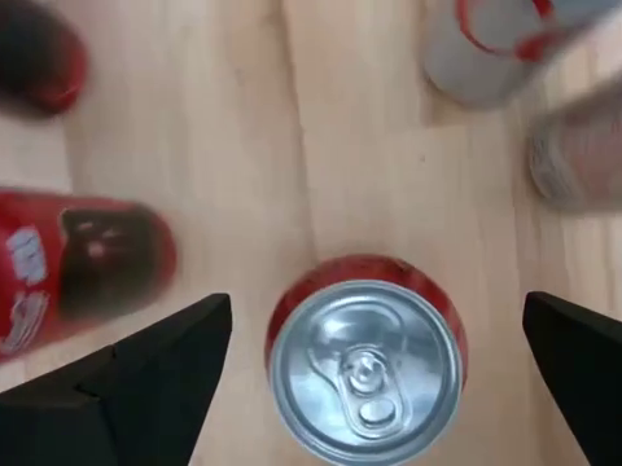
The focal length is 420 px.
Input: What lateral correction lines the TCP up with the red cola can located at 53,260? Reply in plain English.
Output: Around 10.8 centimetres left.
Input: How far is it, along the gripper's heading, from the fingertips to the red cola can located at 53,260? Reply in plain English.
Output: Roughly 3.3 centimetres ahead of the tips.
